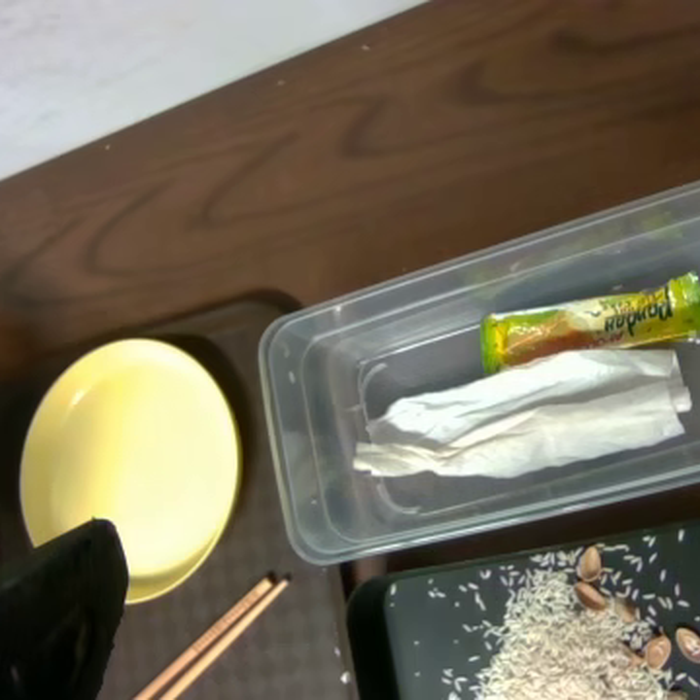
How much do the fingers need to go left or right to get in line with the yellow plate near (x=133, y=440)?
22.4 cm left
In this wrist-cam shot, is the white napkin near (x=582, y=405) on the left or the right side of the fingers?
right
Hey, is the yellow-green wrapper near (x=634, y=319) within 20 cm of your fingertips right now?
no
